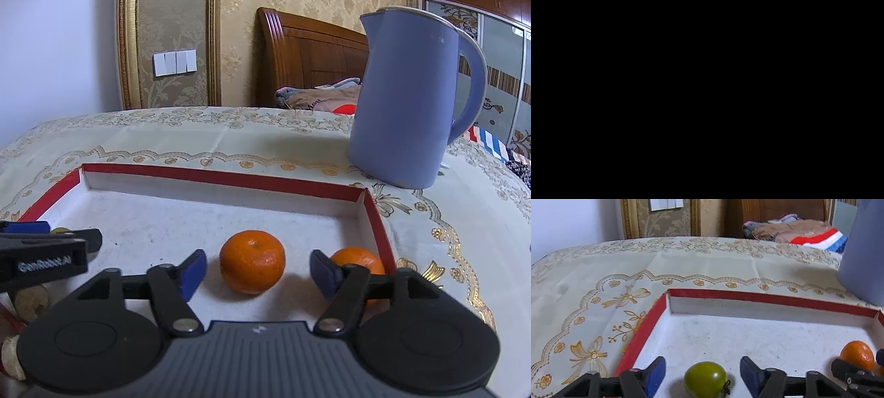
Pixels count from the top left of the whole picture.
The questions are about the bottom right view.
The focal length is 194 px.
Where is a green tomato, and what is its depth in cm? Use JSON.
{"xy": [705, 382], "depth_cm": 13.9}
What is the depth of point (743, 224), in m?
1.01
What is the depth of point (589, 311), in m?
0.25
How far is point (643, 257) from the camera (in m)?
0.41
